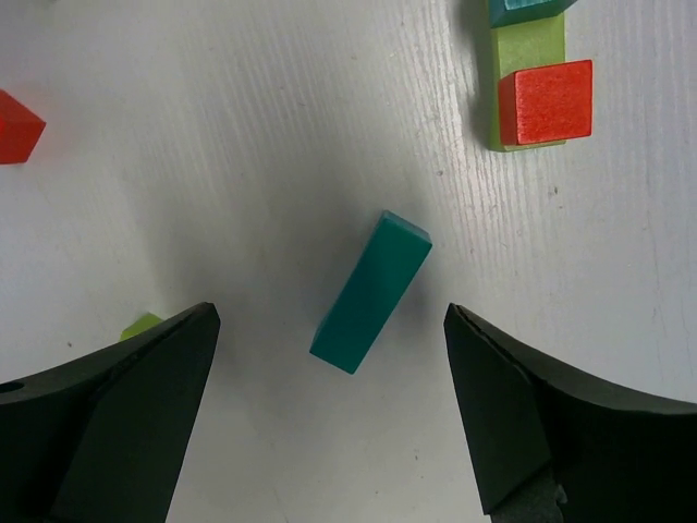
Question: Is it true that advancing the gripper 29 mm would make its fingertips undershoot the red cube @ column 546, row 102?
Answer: Yes.

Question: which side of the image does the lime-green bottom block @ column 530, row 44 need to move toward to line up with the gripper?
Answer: left

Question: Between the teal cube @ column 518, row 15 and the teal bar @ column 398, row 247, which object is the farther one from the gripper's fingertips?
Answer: teal cube

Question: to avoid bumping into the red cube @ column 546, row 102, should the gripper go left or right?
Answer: left

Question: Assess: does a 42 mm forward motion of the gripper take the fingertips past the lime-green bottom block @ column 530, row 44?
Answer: No.

